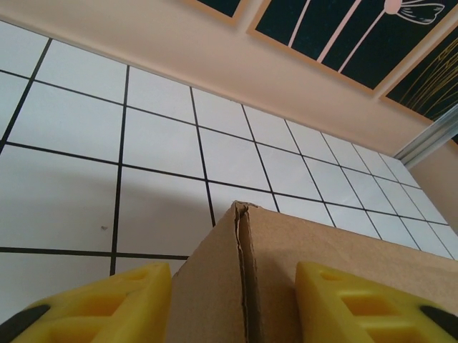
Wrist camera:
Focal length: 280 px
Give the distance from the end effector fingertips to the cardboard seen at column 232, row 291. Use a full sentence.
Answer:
From the fingertips, the distance to the cardboard comes to 0.5 centimeters.
